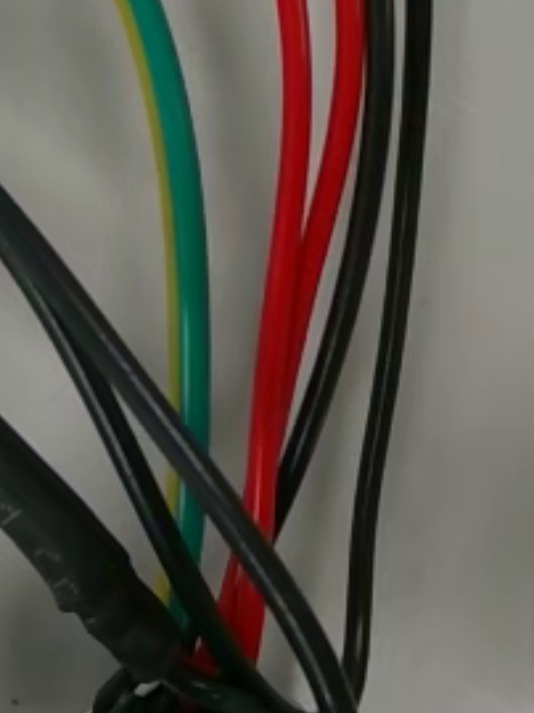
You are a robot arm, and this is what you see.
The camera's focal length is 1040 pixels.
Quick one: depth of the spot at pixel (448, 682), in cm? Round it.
It's roughly 10 cm from the lens.

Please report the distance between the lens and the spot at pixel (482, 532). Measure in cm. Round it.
Estimated at 10 cm.

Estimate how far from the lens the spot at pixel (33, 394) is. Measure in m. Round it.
It's 0.09 m away.

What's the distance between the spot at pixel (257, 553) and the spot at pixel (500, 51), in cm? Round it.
Just about 5 cm.

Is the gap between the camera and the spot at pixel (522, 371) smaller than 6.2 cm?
no

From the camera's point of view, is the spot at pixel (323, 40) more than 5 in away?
no

